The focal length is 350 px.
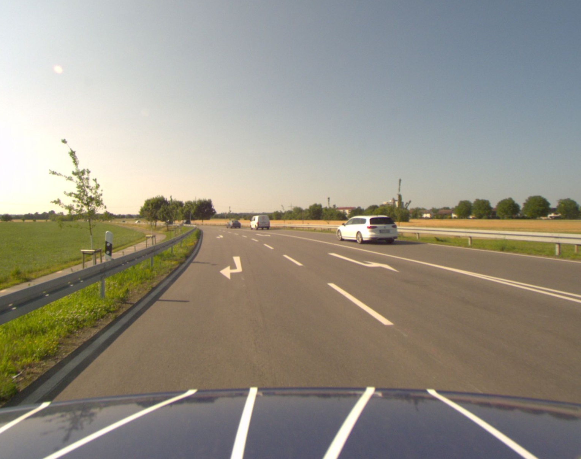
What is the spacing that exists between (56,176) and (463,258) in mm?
15441

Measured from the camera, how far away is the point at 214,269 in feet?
36.2

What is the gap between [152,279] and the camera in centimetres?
917

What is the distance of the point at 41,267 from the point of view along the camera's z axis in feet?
77.3

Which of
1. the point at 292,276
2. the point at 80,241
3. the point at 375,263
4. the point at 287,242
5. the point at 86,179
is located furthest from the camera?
the point at 80,241

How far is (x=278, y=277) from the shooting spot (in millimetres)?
9460

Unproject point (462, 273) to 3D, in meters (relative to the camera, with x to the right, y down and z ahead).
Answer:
(4.50, 1.16, 9.90)

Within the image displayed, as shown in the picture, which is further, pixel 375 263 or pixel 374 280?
pixel 375 263

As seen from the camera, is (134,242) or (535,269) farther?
(134,242)

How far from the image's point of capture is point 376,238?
54.6ft

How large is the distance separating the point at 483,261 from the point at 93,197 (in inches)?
570

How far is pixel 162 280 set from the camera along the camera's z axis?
9.16 metres

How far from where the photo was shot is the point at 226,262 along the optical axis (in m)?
12.7

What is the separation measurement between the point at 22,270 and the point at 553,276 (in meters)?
26.9

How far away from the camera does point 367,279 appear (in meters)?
9.11

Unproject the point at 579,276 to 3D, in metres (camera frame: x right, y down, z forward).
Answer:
(6.88, 1.11, 9.25)

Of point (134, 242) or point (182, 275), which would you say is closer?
point (182, 275)

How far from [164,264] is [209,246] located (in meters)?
8.04

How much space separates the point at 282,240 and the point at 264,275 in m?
13.8

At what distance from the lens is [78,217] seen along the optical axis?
517 inches

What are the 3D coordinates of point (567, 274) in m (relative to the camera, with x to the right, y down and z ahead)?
(6.82, 1.09, 9.54)

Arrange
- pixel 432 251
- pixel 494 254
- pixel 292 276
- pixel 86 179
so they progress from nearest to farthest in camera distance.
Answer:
1. pixel 292 276
2. pixel 86 179
3. pixel 494 254
4. pixel 432 251

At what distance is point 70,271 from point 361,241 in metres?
20.9
